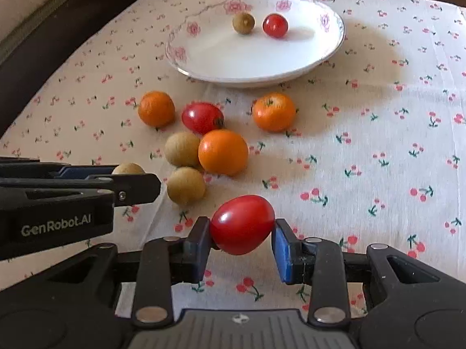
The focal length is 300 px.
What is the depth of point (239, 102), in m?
0.278
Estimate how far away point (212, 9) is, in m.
0.348
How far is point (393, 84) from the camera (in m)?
0.257
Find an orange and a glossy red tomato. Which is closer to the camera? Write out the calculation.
Orange: pixel (222, 148), depth ~ 21.5 cm
Glossy red tomato: pixel (274, 25), depth ~ 30.9 cm
Comparison: 21.5 < 30.9
Answer: orange
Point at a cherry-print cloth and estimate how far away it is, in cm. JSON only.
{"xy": [412, 148], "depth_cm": 21.4}
